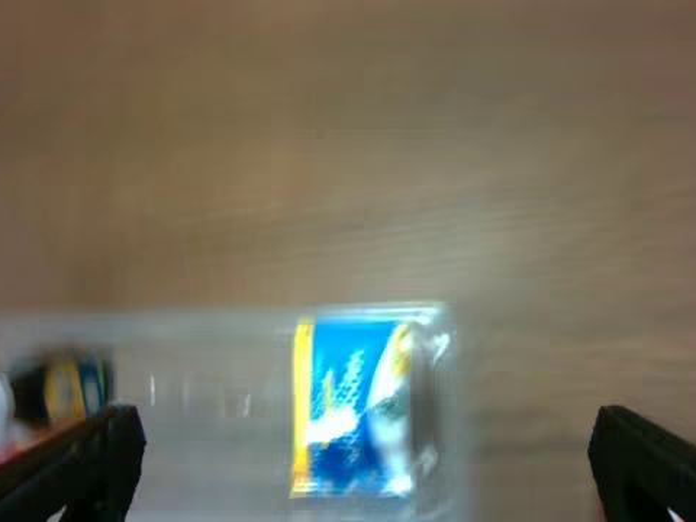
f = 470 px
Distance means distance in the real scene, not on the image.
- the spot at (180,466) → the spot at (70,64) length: 38.5 cm.
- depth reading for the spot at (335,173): 40.0 cm.
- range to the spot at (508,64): 39.8 cm.
